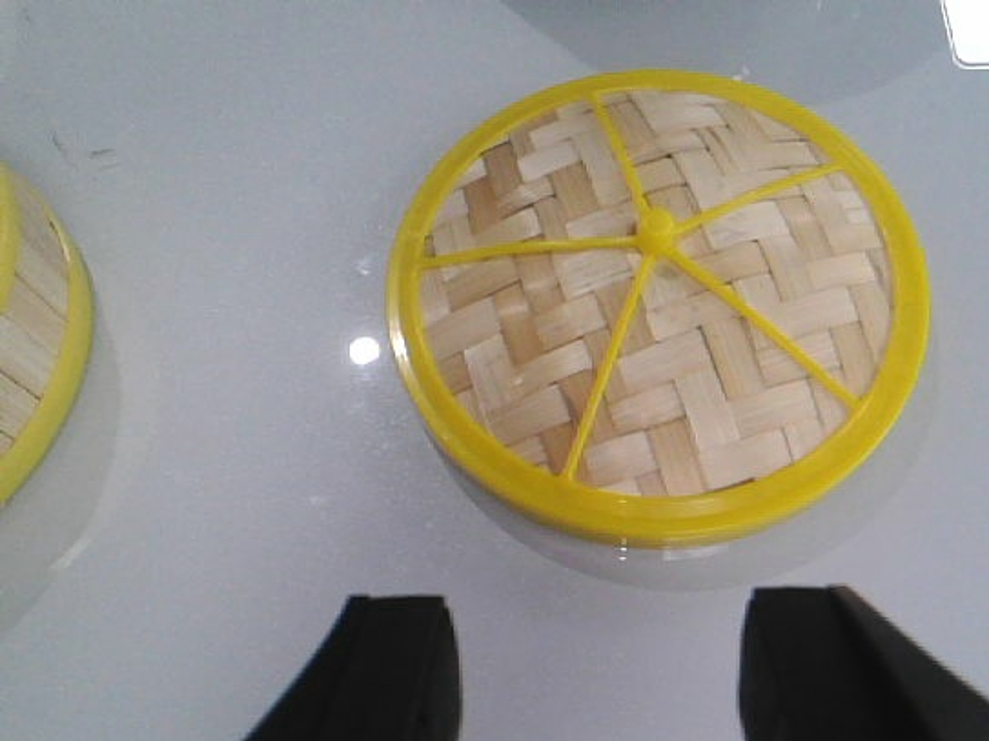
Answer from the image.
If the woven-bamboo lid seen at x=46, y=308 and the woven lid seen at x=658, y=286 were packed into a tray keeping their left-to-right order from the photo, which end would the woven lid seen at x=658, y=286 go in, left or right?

right

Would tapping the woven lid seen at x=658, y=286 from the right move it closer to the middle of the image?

yes

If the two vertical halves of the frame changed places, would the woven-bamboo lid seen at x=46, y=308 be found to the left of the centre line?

no

